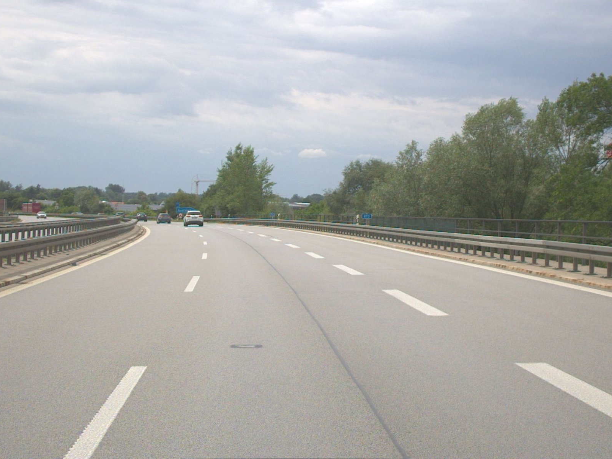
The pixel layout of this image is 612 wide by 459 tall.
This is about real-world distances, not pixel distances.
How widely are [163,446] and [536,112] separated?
242ft

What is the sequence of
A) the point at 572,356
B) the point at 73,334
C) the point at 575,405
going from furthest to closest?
the point at 73,334 → the point at 572,356 → the point at 575,405

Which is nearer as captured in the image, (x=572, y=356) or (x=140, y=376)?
(x=140, y=376)

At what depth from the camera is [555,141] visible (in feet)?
250

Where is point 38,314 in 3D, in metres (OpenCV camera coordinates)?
(-3.81, 1.21, 18.64)

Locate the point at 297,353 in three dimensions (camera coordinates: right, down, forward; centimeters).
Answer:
(-9, 128, 1362)

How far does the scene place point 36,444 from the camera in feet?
27.4

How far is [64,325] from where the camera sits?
1699 centimetres

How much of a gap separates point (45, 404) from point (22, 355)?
137 inches

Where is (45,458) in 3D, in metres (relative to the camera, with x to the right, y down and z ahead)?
(-1.56, 1.36, 7.83)

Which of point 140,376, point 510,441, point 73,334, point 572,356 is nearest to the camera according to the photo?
point 510,441

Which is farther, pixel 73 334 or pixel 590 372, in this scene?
pixel 73 334

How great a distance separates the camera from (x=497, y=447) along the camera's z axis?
8198mm

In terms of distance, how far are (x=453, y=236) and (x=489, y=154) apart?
32.7 meters

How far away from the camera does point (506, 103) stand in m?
79.5

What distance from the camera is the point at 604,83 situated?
67.6 meters

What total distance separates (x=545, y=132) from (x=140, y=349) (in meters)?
65.7

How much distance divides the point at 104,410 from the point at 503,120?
69.1 m

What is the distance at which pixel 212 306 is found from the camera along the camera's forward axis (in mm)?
20212

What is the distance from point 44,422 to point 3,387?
1886 mm

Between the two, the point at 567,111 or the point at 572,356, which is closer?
the point at 572,356

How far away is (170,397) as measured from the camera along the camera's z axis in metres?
10.4

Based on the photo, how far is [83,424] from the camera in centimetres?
909
